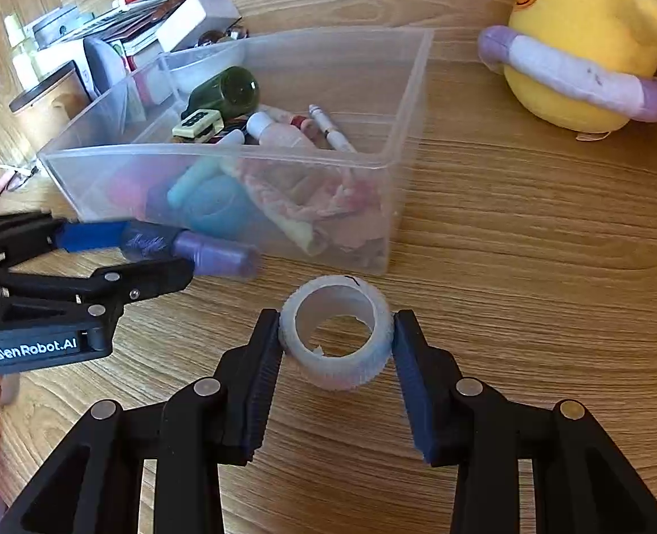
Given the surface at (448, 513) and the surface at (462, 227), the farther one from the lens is the surface at (462, 227).
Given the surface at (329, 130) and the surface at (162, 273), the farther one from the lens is the surface at (329, 130).
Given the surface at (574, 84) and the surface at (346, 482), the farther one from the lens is the surface at (574, 84).
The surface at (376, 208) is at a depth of 13.2 cm.
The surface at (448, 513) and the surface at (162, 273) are 16.2 cm apart.
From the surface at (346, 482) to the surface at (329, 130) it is 21.5 cm.
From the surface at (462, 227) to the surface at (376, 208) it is 7.4 cm.
